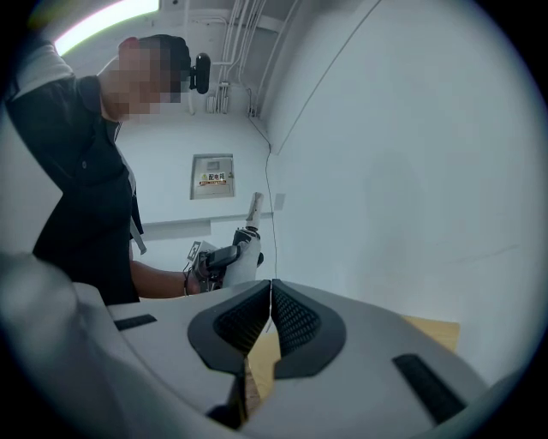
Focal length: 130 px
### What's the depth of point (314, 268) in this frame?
roughly 36.3 inches

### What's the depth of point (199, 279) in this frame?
roughly 10.0 inches

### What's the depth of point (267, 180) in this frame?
roughly 57.0 inches

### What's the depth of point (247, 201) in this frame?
roughly 52.3 inches

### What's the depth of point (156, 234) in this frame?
roughly 41.8 inches

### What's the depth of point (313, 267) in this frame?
roughly 36.8 inches

